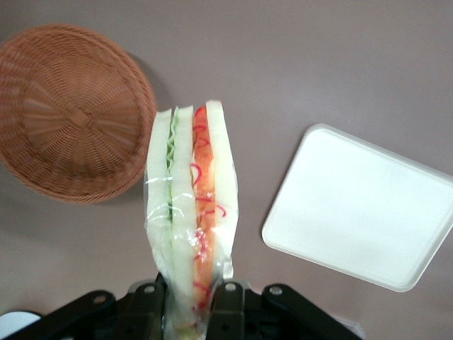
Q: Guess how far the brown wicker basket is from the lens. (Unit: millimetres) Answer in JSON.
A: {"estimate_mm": 490}
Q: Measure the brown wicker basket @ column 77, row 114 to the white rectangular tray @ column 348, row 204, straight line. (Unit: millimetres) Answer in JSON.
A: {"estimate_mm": 552}
